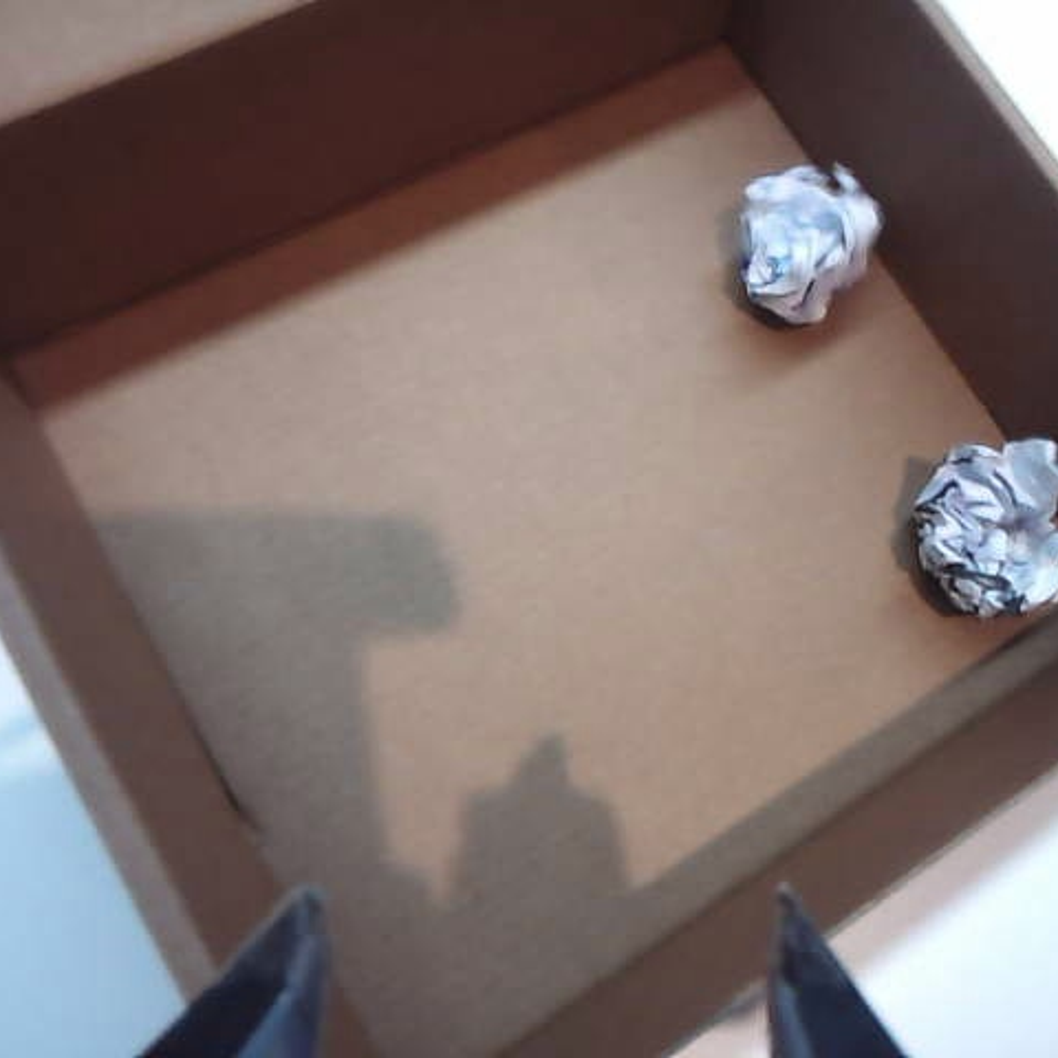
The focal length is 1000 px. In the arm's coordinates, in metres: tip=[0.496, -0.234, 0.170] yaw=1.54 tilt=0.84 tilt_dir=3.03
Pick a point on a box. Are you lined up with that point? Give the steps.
Box: at (56, 552)
Going straight down, the gripper lands at: (540, 897)
Error right in the picture: about -0.092 m
Error up in the picture: about 0.059 m
Picture right, in the arm's axes = (cos(yaw), sin(yaw)) = (cos(1.54), sin(1.54)) = (0.031, 1.000)
Picture up, in the arm's axes = (-sin(yaw), cos(yaw)) = (-1.000, 0.031)
Move = error right * picture right + error up * picture up = -0.092 * (0.031, 1.000) + 0.059 * (-1.000, 0.031) = (-0.062, -0.090) m
Target = tip + move = (0.496, -0.234) + (-0.062, -0.090) = (0.434, -0.324) m
Length of the move = sqrt((-0.062)^2 + (-0.090)^2) = 0.109 m
Lined up (within 0.02 m)? 0.109 >= 0.02, so no
